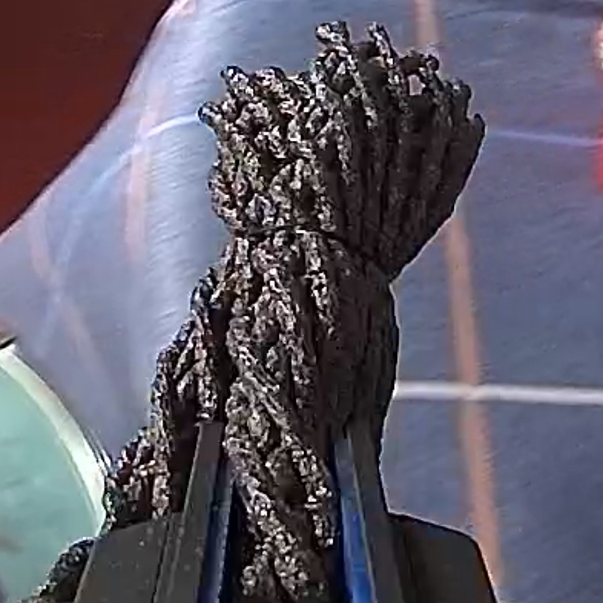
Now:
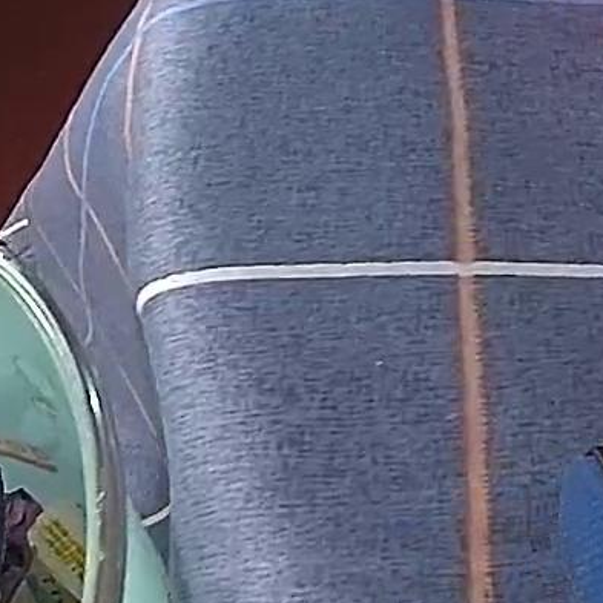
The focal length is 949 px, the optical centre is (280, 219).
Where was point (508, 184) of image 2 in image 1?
[501, 315]
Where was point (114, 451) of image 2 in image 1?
hidden
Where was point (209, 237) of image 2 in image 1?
hidden
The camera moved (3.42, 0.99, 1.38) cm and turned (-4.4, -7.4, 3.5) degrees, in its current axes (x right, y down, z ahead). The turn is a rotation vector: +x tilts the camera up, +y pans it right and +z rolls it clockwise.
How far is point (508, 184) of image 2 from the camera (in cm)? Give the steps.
Match in image 1: (501, 315)
Lens distortion: small
Corrected for the turn = (501, 315) rotated by (4.4, 7.4, -3.5) degrees = (637, 226)
Parallax in x = 637 - 508 = 129 px
Pixels from centre = 637 - 280 = 357 px
Depth = (focal length * move right - pixels from centre * move ahead) / parallax = (949 * 3.42 - 357 * 1.38) / 129 = (3245.58 - 492.66) / 129 = 2752.92 / 129 = 21.3 cm
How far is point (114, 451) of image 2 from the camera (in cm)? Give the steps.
Match in image 1: hidden, so can't triangulate
Depth ~ 19.8 cm
